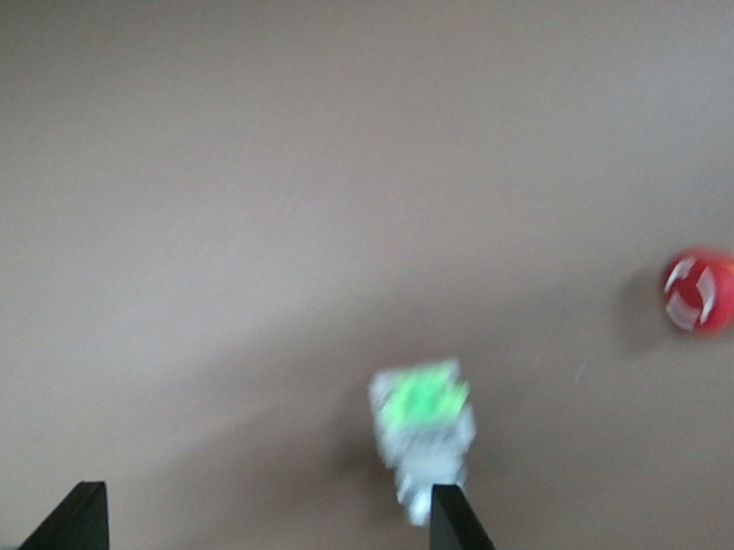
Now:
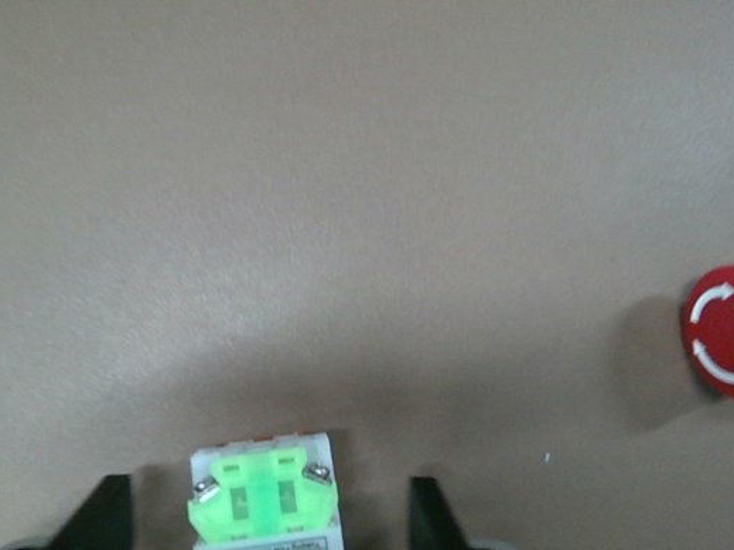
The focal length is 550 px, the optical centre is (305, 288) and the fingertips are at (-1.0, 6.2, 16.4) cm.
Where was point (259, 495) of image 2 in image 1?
[418, 400]
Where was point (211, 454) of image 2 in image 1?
[384, 379]
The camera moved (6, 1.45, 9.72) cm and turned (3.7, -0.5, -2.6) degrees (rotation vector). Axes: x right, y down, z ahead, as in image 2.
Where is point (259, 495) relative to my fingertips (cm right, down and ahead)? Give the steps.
Same point in image 1: (418, 400)
Lens distortion: small
Corrected for the turn = (418, 400) rotated by (-3.7, 0.5, 2.6) degrees = (419, 443)
Shift in x = 419 - 259 = 160 px
Pixels from centre = 419 - 305 = 114 px
Depth = (focal length · move right - pixels from centre · move ahead) / shift = (550 · 6 - 114 · 9.72) / 160 = (3300 - 1108.08) / 160 = 2191.92 / 160 = 13.7 cm
Right of the camera = (x - centre x) · depth / focal length = (259 - 305) · 13.7 / 550 = -1.1 cm
Down from the camera = (y - centre y) · depth / focal length = (495 - 288) · 13.7 / 550 = 5.2 cm
From the fingertips = (right, down, depth) - fingertips = (-1.1, 5.2, 13.7) - (-1.0, 6.2, 16.4) = (-0.1, -1.0, -2.7) cm
Between the fingers? maybe
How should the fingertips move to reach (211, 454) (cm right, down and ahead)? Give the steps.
Same point in image 1: (384, 379)
Lens distortion: small
Corrected for the turn = (384, 379) rotated by (-3.7, 0.5, 2.6) degrees = (385, 420)
Shift in x = 385 - 211 = 174 px
Pixels from centre = 385 - 305 = 80 px
Depth = (focal length · move right - pixels from centre · move ahead) / shift = (550 · 6 - 80 · 9.72) / 174 = (3300 - 777.6) / 174 = 2522.4 / 174 = 14.5 cm
Right of the camera = (x - centre x) · depth / focal length = (211 - 305) · 14.5 / 550 = -2.5 cm
Down from the camera = (y - centre y) · depth / focal length = (454 - 288) · 14.5 / 550 = 4.4 cm
From the fingertips = (right, down, depth) - fingertips = (-2.5, 4.4, 14.5) - (-1.0, 6.2, 16.4) = (-1.5, -1.8, -1.9) cm
Between the fingers? no
